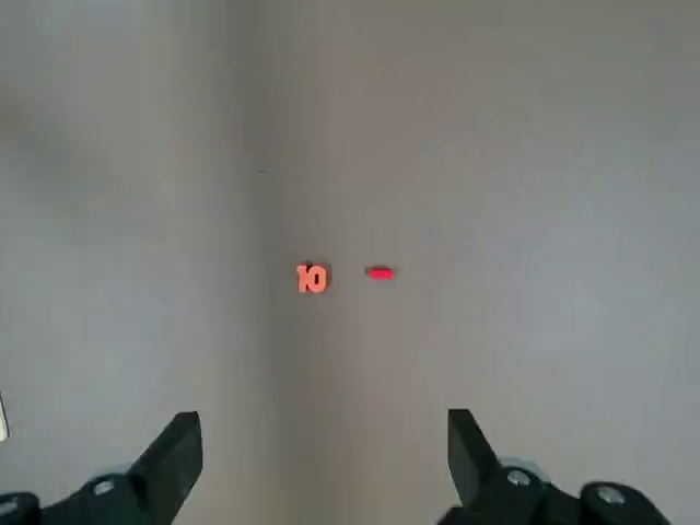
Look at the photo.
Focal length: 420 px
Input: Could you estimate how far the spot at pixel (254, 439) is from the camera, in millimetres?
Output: 630 millimeters
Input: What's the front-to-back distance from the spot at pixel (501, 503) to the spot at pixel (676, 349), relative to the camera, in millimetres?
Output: 493 millimeters
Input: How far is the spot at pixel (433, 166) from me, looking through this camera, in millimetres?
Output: 557 millimeters
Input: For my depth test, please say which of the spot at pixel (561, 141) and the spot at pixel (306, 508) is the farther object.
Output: The spot at pixel (306, 508)
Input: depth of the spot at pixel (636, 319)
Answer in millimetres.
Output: 576 millimeters
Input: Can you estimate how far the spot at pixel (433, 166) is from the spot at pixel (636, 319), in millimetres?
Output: 349 millimeters
